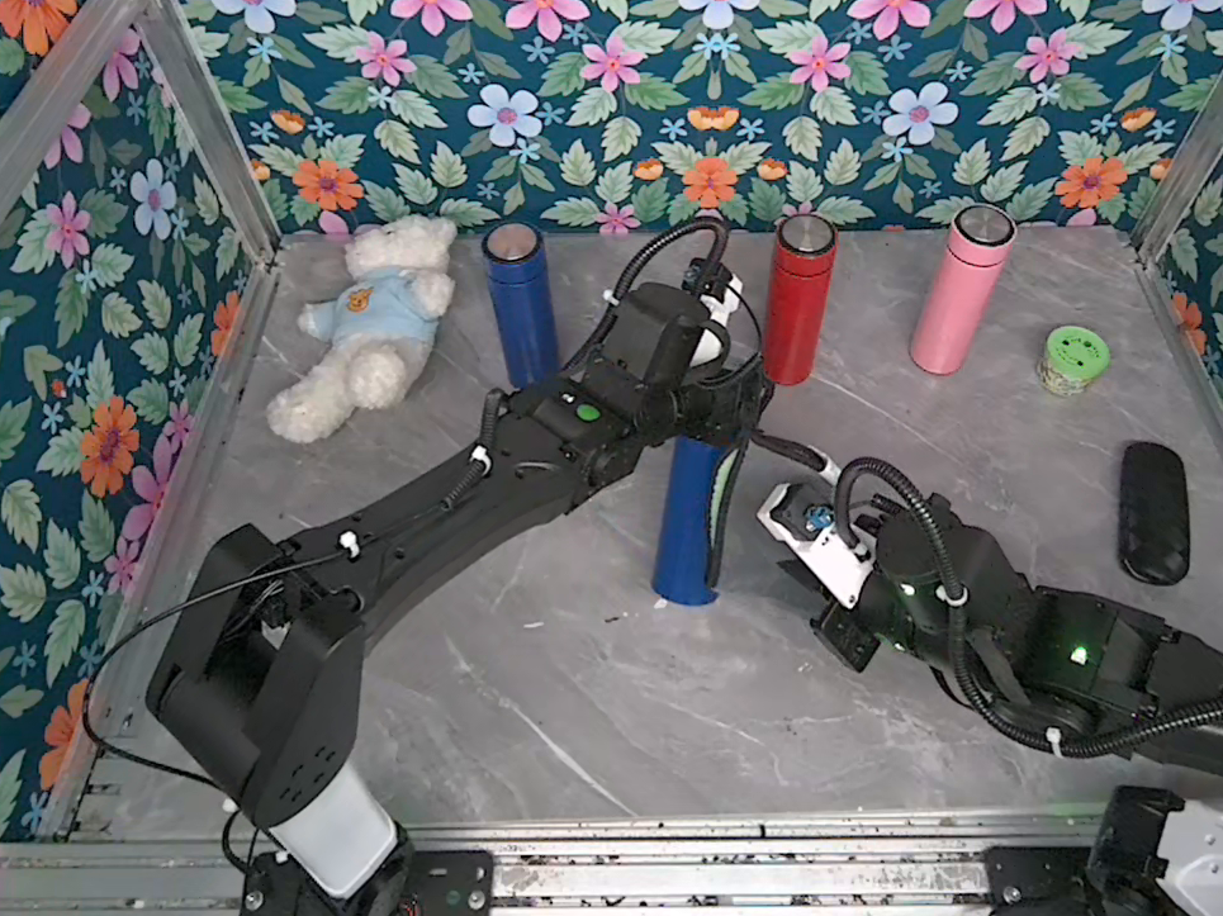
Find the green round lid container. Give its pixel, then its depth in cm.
(1074, 356), 104.5 cm
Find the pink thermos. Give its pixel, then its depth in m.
(981, 236), 0.933 m
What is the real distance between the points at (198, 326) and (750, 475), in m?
0.760
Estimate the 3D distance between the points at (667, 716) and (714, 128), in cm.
66.6
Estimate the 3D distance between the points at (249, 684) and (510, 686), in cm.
43.1
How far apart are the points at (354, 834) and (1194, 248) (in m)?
1.137
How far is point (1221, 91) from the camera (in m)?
1.069
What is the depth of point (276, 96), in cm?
109.6
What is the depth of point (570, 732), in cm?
84.4
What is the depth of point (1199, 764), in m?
0.506
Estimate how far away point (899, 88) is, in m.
1.095
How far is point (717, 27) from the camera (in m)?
1.031
